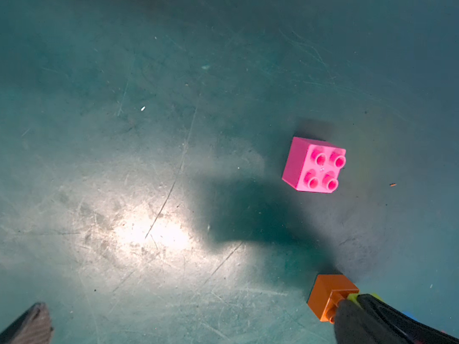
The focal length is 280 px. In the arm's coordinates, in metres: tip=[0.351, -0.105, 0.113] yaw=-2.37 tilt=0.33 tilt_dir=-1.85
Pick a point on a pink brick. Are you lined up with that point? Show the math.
Pink brick: pixel (314, 165)
Spot straight below the gripper: (152, 169)
Gap right in the picture ≈ 0.108 m
Gap up in the picture ≈ -0.002 m
Picture right, in the arm's axes = (cos(yaw), sin(yaw)) = (cos(-2.37), sin(-2.37)) = (-0.717, -0.697)
Picture up, in the arm's axes = (-sin(yaw), cos(yaw)) = (0.697, -0.717)
Move = gap right · picture right + gap up · picture up = 0.108 · (-0.717, -0.697) + (-0.002) · (0.697, -0.717) = (-0.079, -0.074) m
Goal = tip + move = (0.351, -0.105) + (-0.079, -0.074) = (0.272, -0.179) m
Distance to move = √((-0.079)² + (-0.074)²) = 0.108 m
Lined up (within 0.02 m)? 0.108 ≥ 0.02, so no
